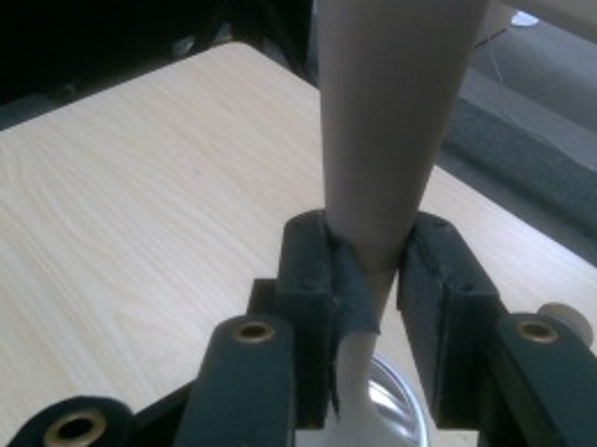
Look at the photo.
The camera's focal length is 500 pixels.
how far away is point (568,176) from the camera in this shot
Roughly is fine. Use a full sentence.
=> Seen from the camera, point (568,176) lies at a depth of 1578 mm.
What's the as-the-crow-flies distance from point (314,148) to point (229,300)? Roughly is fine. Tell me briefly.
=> Straight-line distance, point (314,148) to point (229,300): 211 mm.
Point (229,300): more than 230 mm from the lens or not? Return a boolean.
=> True
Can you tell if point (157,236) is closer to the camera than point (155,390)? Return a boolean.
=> False
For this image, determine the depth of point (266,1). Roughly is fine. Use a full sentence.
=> Relative to the camera, point (266,1) sits at a depth of 1450 mm.
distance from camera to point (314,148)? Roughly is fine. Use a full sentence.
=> The estimated depth of point (314,148) from the camera is 551 mm.
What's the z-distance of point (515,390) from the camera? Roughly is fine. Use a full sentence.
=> The camera is separated from point (515,390) by 63 mm.
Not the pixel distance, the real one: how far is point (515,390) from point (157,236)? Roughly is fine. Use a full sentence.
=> Point (157,236) lies at a distance from point (515,390) of about 425 mm.
